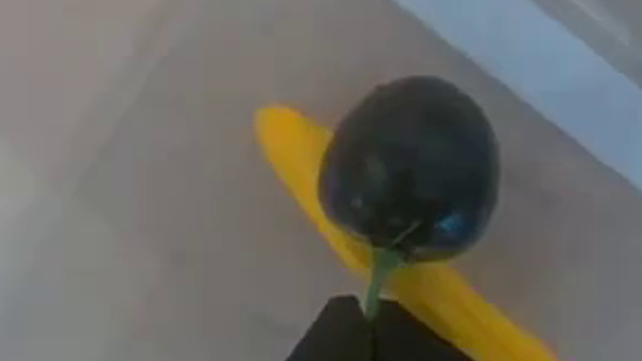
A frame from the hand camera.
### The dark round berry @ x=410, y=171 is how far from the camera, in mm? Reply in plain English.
That's 103mm.

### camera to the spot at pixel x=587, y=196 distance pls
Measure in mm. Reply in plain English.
Its depth is about 123mm.

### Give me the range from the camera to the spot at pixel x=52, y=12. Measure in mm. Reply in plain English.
Approximately 125mm.

